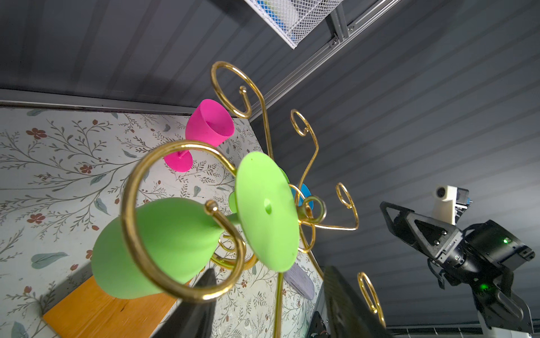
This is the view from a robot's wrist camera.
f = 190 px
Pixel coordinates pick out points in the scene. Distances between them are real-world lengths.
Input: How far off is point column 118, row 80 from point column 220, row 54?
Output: They're about 22.4 cm apart.
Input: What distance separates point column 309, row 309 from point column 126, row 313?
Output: I'd say 54.3 cm.
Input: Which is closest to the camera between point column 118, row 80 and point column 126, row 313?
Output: Looks like point column 126, row 313.
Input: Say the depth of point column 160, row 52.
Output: It's roughly 37.9 cm from the lens.
